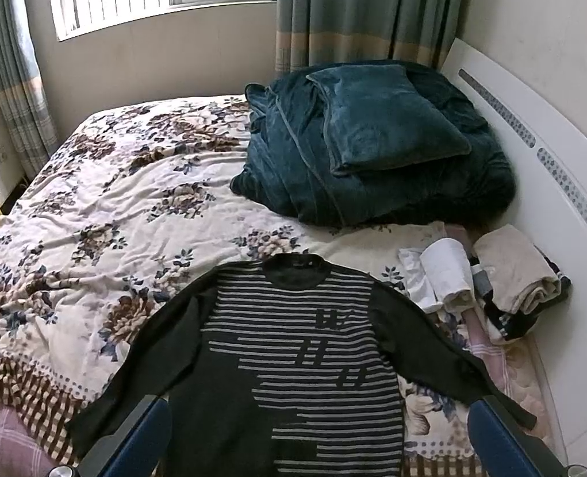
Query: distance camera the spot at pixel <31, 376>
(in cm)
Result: 62.2 cm
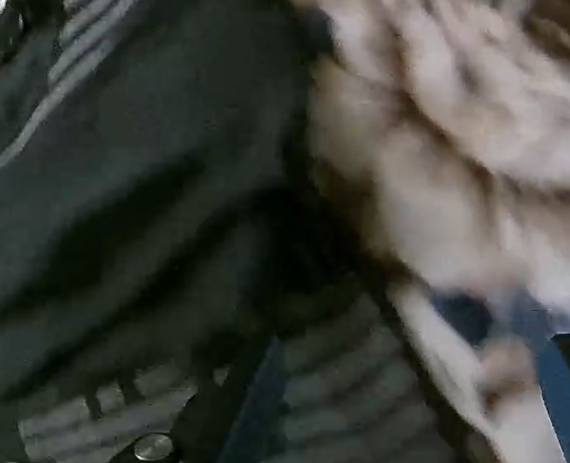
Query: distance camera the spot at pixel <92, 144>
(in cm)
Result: 34.8 cm
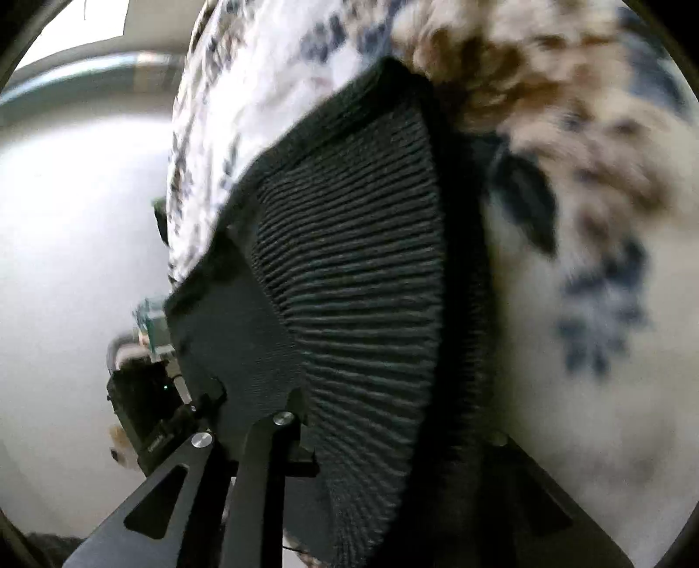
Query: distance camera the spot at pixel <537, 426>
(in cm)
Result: 6.9 cm
